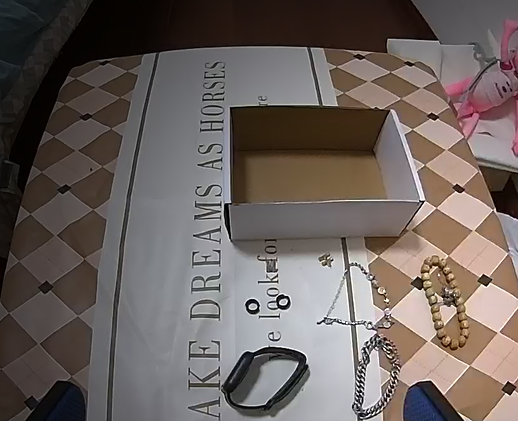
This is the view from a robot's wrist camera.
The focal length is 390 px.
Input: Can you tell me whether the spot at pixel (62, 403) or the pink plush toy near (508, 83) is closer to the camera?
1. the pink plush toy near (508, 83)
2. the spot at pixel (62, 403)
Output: 2
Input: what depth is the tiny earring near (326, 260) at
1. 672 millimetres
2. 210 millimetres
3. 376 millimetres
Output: 3
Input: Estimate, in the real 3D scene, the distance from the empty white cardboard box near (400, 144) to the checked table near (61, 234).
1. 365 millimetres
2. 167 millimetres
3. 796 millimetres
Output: 1
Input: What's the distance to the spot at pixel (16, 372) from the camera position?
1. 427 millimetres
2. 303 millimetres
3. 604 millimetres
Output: 2
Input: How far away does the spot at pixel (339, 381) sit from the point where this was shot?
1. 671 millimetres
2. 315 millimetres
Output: 2
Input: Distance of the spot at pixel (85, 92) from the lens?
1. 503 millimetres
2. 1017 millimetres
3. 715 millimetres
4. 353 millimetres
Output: 1
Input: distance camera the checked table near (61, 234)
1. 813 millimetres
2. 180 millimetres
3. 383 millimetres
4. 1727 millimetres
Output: 3
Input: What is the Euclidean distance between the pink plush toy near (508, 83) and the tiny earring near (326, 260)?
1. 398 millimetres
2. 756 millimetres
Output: 2
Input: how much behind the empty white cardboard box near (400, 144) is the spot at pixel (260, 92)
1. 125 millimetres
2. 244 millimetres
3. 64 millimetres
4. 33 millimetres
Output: 1
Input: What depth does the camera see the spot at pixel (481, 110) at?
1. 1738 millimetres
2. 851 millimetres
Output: 2
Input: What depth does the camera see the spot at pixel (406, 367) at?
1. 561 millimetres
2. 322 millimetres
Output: 2
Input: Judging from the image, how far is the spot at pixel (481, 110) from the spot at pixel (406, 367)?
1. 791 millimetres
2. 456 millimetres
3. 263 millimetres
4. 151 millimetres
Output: 1
